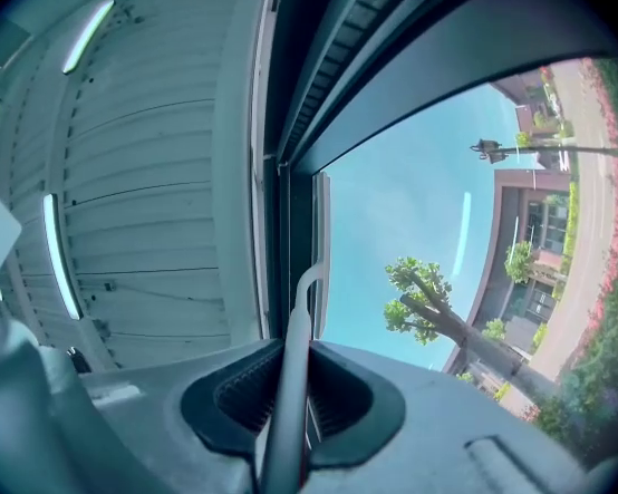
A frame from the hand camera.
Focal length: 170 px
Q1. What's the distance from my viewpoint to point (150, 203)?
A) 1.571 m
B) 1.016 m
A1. B

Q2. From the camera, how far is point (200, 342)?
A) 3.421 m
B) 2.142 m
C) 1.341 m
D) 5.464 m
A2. C

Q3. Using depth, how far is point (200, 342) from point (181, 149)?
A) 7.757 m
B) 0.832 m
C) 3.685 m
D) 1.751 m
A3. D

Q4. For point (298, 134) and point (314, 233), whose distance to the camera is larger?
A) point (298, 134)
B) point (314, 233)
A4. B

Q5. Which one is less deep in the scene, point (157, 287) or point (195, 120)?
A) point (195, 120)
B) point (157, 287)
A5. A

